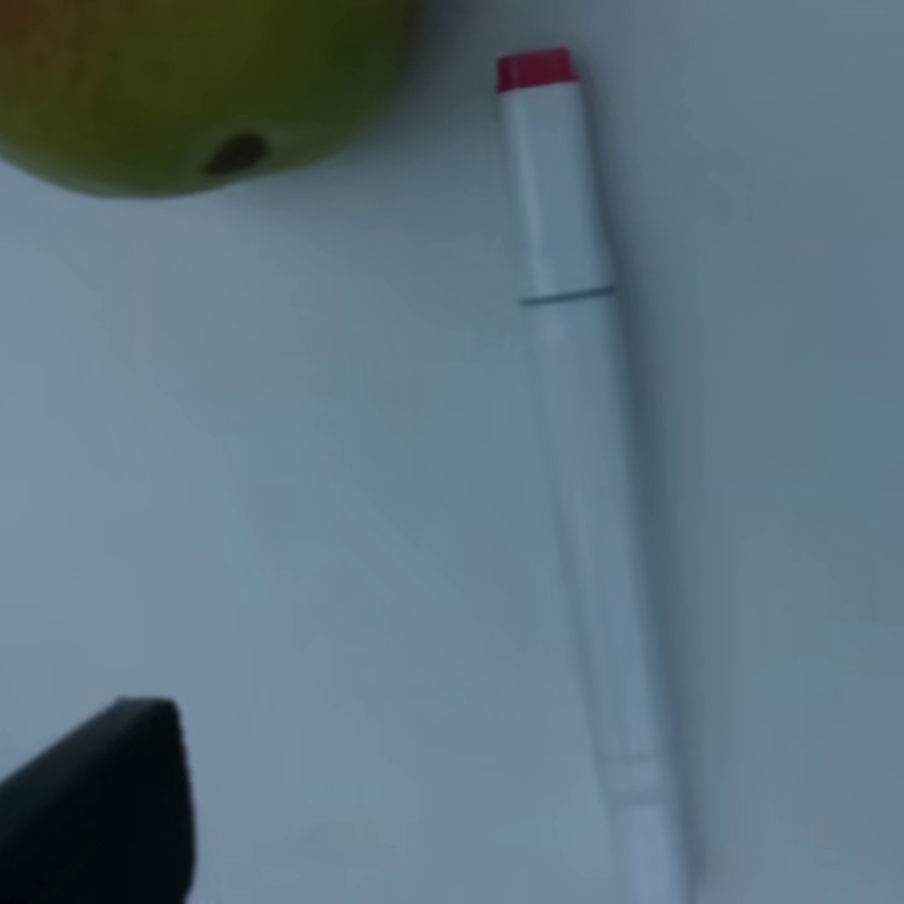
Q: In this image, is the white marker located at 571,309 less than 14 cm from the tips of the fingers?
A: Yep
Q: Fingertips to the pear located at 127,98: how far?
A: About 3.8 in
